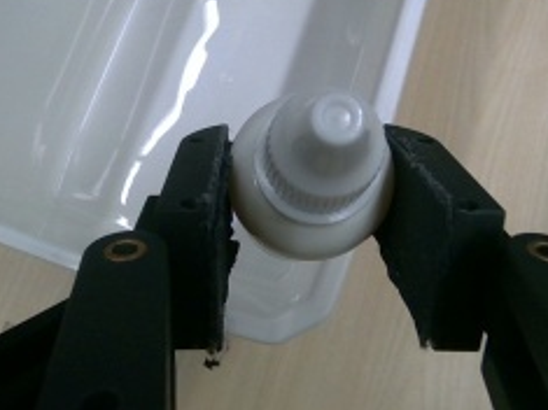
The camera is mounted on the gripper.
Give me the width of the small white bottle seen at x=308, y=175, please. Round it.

Somewhere near 3 cm.

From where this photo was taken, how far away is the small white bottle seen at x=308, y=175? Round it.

Close to 8 cm.

